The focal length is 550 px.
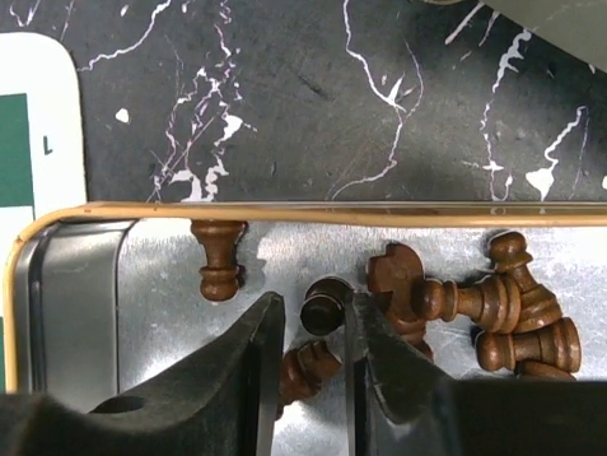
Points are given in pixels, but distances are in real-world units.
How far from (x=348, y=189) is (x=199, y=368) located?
3.67 inches

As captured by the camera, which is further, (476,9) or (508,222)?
(476,9)

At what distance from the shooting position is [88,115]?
18.6cm

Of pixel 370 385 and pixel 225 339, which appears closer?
pixel 370 385

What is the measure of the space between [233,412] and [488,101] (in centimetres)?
12.4

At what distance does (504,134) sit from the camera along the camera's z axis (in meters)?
0.164

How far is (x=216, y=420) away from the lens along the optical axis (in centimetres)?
7.3

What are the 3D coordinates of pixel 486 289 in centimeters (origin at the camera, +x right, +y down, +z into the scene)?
(5.1, 1.7, 14.9)

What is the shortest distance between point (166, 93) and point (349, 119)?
0.060m

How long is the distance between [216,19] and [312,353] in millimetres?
108

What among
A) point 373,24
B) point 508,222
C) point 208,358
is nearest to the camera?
point 208,358

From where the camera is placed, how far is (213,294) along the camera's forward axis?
16.5 cm

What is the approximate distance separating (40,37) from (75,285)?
0.087 metres

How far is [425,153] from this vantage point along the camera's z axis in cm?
16.8

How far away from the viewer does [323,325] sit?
15.7cm

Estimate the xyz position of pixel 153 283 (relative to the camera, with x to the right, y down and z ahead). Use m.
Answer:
(-0.048, 0.018, 0.181)

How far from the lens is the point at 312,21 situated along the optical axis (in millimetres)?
172

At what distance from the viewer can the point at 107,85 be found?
0.185 m

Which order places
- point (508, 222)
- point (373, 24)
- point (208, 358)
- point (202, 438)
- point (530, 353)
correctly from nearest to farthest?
1. point (202, 438)
2. point (208, 358)
3. point (508, 222)
4. point (530, 353)
5. point (373, 24)

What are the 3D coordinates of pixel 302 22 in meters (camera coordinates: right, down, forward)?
(0.000, -0.064, 0.173)

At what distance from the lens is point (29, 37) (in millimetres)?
187

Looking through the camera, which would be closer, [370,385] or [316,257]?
[370,385]

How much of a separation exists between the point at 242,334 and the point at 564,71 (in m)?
0.123
